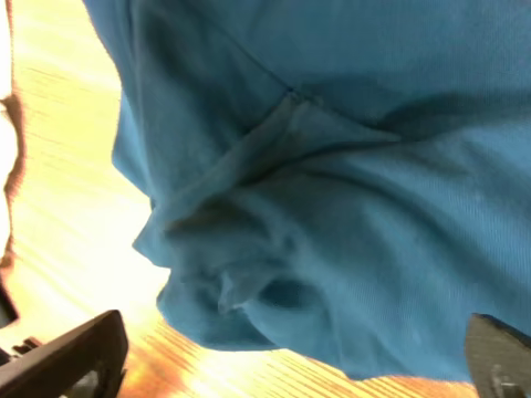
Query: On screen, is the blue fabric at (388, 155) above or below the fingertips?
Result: above
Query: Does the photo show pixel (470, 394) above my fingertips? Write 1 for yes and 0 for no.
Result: 0
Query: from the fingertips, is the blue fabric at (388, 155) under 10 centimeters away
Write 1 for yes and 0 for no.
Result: 0
